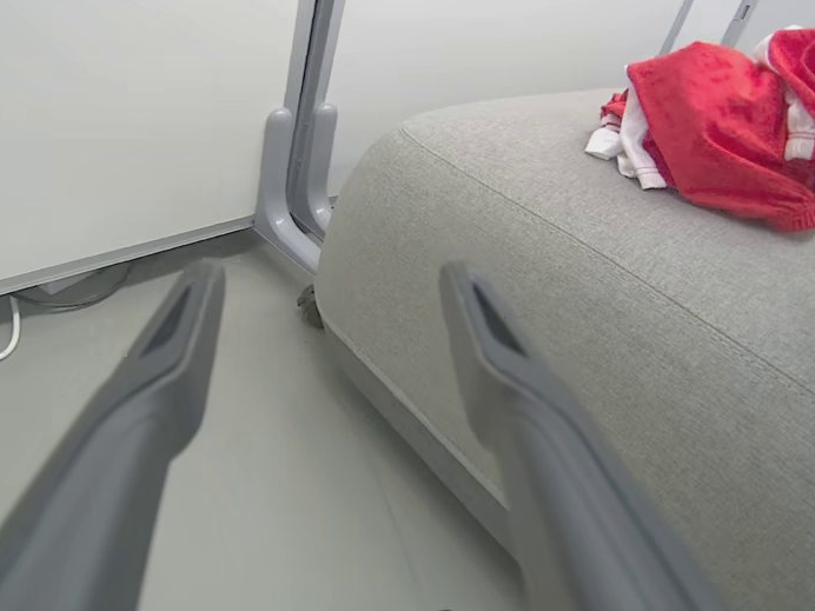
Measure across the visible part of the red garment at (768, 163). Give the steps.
Actual span ≈ 13.0 cm
Opposite edges: (742, 54), (785, 231)
Span in the image = √((785 − 742)² + (231 − 54)²) = 182 px
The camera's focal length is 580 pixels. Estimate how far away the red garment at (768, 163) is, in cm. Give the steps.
Depth = focal length × actual span ÷ span in the image = 580 × 13.0 ÷ 182 = 41.4 cm
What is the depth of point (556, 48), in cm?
111.4
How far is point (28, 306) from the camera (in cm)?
69.9
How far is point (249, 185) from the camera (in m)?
0.79
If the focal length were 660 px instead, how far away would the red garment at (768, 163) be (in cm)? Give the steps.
Depth = focal length × actual span ÷ span in the image = 660 × 13.0 ÷ 182 = 47.1 cm
